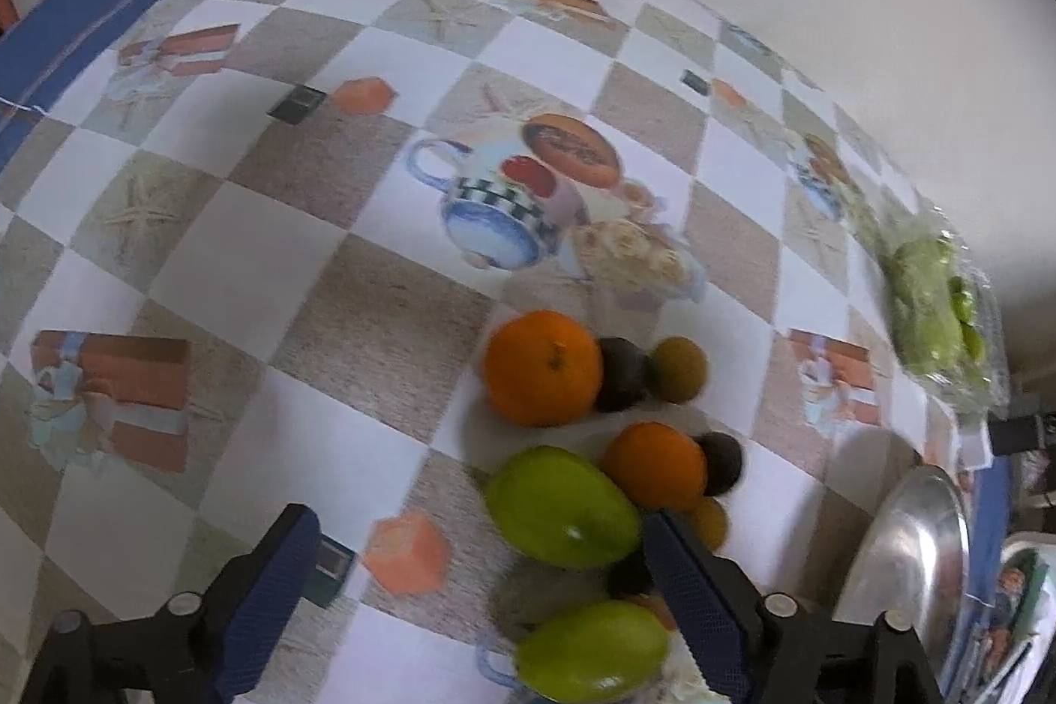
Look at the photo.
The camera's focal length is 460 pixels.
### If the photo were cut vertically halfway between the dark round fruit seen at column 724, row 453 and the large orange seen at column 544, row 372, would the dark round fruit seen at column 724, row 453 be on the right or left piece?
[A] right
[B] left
[A] right

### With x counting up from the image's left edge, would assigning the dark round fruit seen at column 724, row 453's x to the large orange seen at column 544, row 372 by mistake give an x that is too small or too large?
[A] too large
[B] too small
[A] too large

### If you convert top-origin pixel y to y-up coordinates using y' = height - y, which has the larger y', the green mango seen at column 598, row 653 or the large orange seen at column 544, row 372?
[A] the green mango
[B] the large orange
[B] the large orange

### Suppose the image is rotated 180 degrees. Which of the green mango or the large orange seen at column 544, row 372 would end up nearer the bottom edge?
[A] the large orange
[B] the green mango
[A] the large orange

